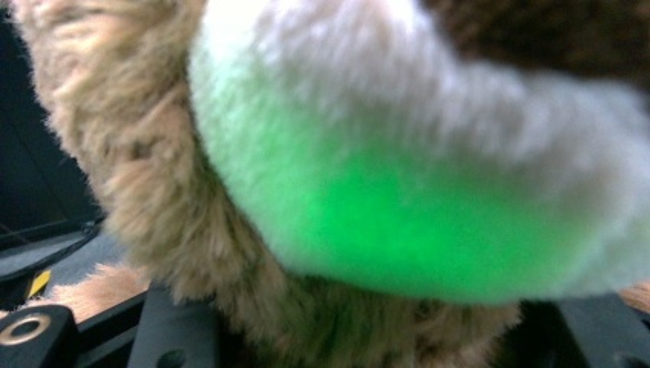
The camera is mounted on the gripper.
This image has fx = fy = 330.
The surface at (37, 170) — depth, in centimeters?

129.3 centimeters

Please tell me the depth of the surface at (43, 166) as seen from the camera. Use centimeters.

129.6 centimeters

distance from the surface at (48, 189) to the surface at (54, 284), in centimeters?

38.1 centimeters

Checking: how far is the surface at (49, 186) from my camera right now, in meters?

1.341 meters

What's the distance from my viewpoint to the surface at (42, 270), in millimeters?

1328 millimeters

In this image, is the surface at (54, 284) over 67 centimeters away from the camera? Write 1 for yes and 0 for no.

1

